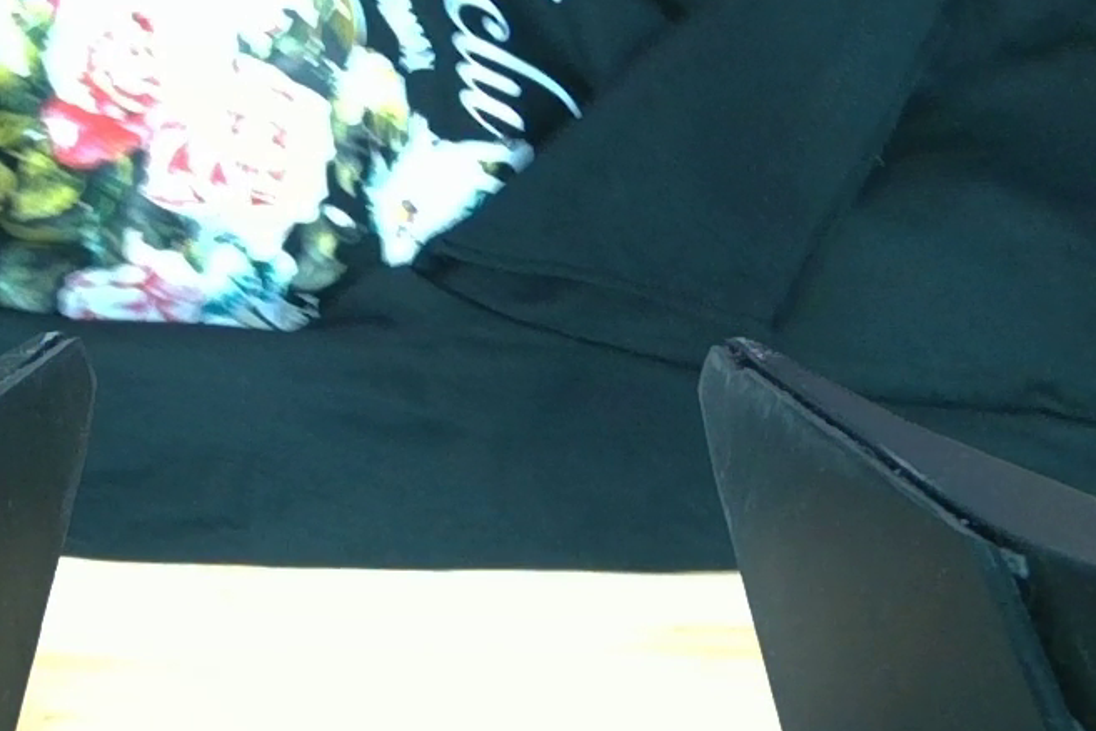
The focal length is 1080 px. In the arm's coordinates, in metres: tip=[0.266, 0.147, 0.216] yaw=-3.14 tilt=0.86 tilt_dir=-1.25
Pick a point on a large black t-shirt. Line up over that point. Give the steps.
Large black t-shirt: pixel (894, 171)
Going straight down, the gripper lands at: (601, 255)
Gap right in the image ≈ 0.078 m
Gap up in the image ≈ 0.024 m
Image right, in the arm's axes = (cos(yaw), sin(yaw)) = (cos(-3.14), sin(-3.14)) = (-1.000, -0.002)
Image up, in the arm's axes = (-sin(yaw), cos(yaw)) = (0.002, -1.000)
Move = gap right × image right + gap up × image up = 0.078 × (-1.000, -0.002) + 0.024 × (0.002, -1.000) = (-0.078, -0.024) m
Target = tip + move = (0.266, 0.147) + (-0.078, -0.024) = (0.188, 0.123) m
Distance to move = √((-0.078)² + (-0.024)²) = 0.082 m
Lined up before the move (within 0.02 m)? 0.082 ≥ 0.02, so no
